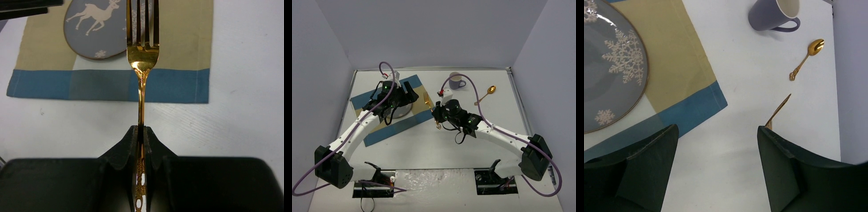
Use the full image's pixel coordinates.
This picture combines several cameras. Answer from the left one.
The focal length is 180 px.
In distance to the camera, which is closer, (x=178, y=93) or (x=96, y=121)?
(x=178, y=93)

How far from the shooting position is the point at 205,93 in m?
0.303

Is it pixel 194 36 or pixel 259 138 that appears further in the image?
pixel 194 36

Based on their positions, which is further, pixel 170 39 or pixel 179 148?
pixel 170 39

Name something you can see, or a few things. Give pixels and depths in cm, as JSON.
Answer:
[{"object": "gold fork", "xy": [142, 57], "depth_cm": 14.3}, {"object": "blue-and-tan placemat", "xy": [186, 36], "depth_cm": 33.3}]

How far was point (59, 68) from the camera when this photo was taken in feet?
1.307

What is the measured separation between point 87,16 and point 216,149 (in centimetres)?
39.1

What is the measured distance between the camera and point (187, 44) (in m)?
0.328

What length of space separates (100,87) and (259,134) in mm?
293

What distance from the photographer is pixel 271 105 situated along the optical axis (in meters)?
0.275

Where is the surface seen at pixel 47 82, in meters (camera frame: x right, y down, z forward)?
(-0.214, -0.053, 0.400)

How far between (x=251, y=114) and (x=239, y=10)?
197 mm

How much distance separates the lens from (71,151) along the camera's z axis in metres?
0.351

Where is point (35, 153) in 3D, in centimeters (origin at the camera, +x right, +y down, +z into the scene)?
(-22.6, 10.4, 37.4)

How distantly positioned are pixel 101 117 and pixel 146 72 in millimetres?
227

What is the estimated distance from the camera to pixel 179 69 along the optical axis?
0.322m

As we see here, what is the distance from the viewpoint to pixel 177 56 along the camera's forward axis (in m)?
0.328

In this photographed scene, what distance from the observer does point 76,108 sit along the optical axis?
370 mm
